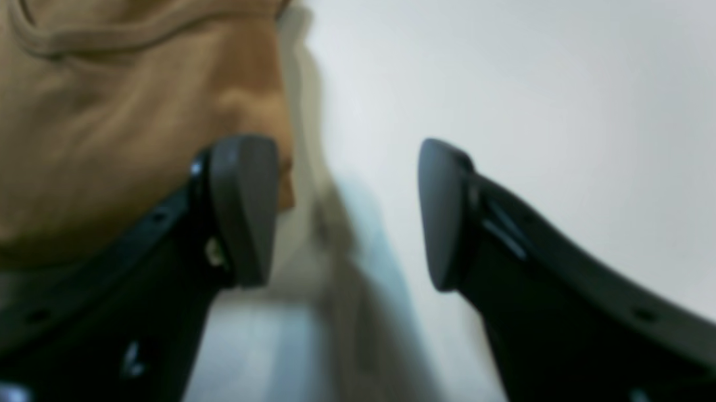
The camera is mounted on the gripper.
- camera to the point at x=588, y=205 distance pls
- 5.4 inches.
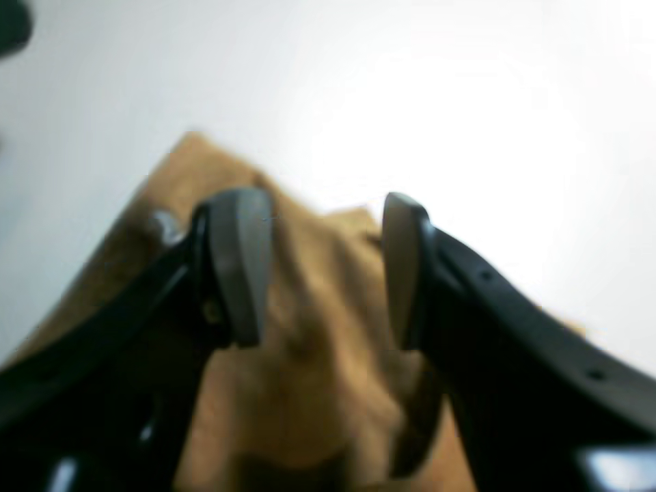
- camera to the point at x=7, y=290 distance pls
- 6.7 inches.
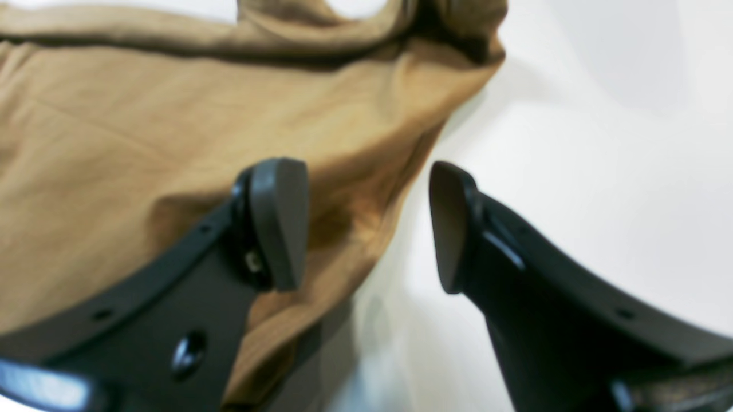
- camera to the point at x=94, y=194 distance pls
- 5.9 inches.
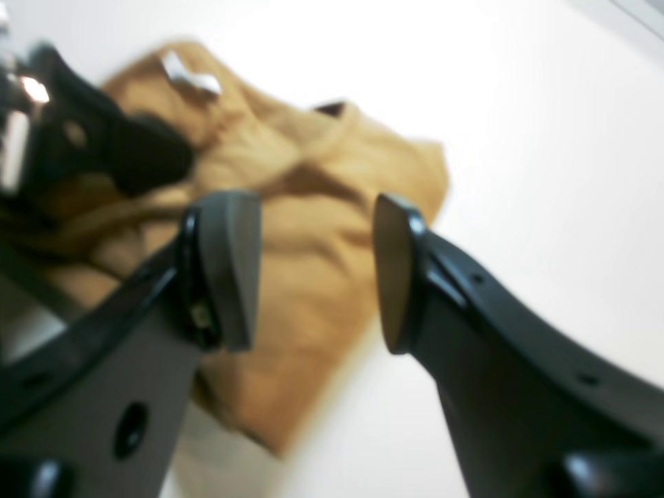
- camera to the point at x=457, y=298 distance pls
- 3.0 inches.
